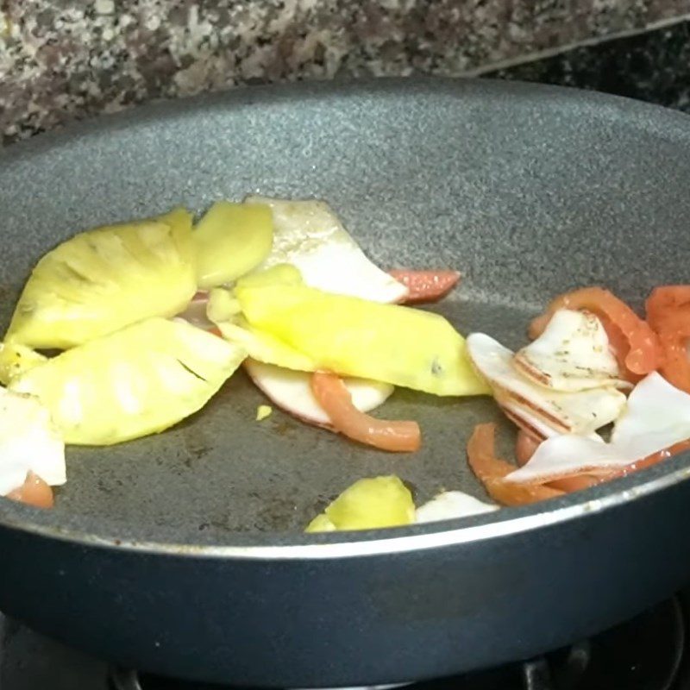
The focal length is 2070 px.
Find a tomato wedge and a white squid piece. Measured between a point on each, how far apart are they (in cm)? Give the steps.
Tomato wedge: pixel (616, 325), depth: about 65.7 cm
White squid piece: pixel (541, 398), depth: about 63.2 cm
Gap in the image plane: about 3.5 cm
Depth gap = 65.7 - 63.2 = 2.5 cm
Distance = sqrt(gap in the image plane^2 + depth gap^2) = sqrt(3.5^2 + 2.5^2) = 4.3 cm
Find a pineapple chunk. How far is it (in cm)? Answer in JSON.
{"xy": [363, 337], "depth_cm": 65.7}
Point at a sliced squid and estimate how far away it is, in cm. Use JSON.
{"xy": [326, 252], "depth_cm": 69.5}
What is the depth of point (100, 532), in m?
0.495
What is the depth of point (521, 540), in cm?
49.2
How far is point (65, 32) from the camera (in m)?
0.674
